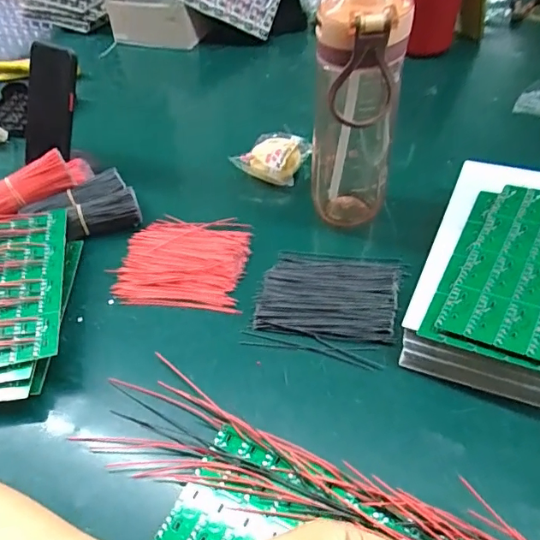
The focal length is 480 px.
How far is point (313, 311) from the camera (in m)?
0.430
